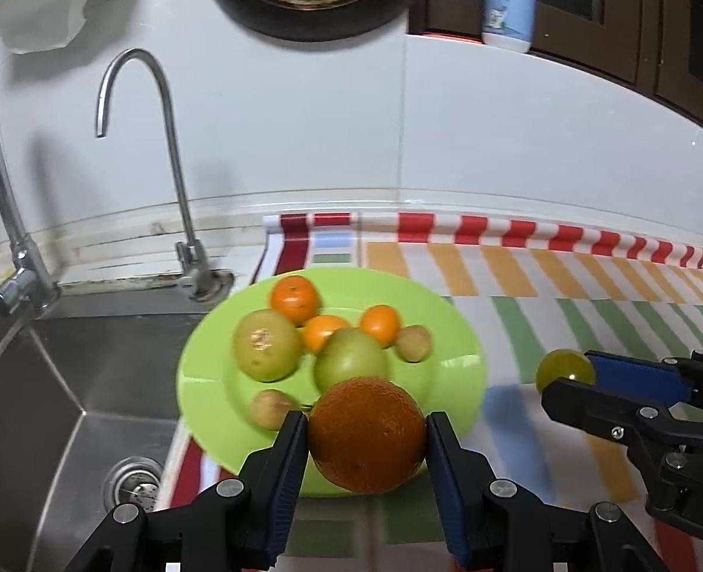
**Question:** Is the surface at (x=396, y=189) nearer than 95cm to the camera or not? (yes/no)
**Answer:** Yes

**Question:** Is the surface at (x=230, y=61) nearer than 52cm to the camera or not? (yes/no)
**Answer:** Yes

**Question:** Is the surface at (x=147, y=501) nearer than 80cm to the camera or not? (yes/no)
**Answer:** Yes

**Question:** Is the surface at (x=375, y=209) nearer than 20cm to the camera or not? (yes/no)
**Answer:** No

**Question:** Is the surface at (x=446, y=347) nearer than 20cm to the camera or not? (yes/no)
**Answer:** No

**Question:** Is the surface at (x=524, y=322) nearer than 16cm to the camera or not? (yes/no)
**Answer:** No

